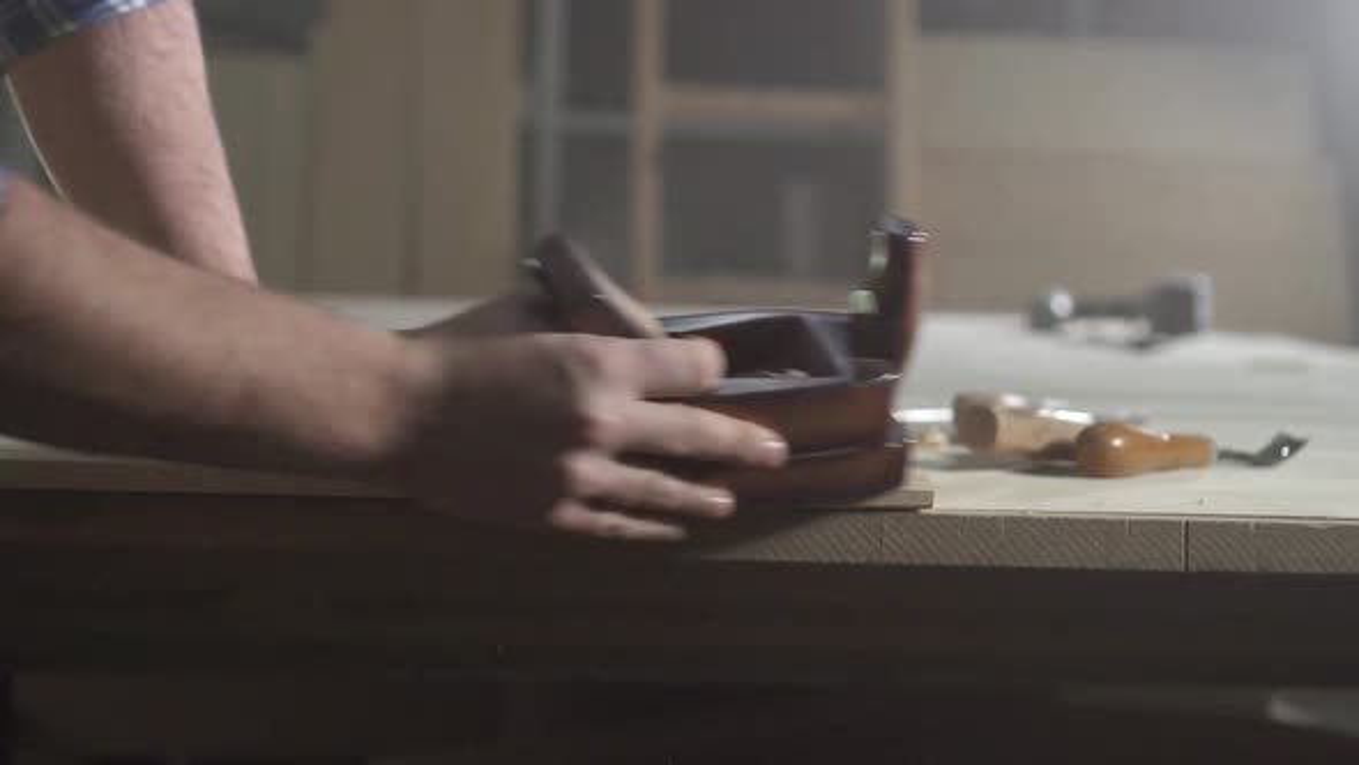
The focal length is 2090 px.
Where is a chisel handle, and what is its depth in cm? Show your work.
Position in the image: (1012, 427)
Endpoints: (954, 415), (1076, 436)
Apparent span = sqrt((1076 - 954)**2 + (436 - 415)**2) = 124 px
Physical span ~ 8.6 cm
Distance = focal length * physical span / apparent span = 2090 * 8.6 / 124 = 145.0 cm
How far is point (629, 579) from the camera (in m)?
1.216
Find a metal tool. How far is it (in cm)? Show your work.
Position in the image: (1166, 452)
Endpoints: (1076, 450), (1300, 450)
Apparent span = 1300 - 1076 = 224 px
Physical span ~ 14.9 cm
Distance = focal length * physical span / apparent span = 2090 * 14.9 / 224 = 139.0 cm
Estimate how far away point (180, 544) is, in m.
1.219
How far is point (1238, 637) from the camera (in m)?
1.309
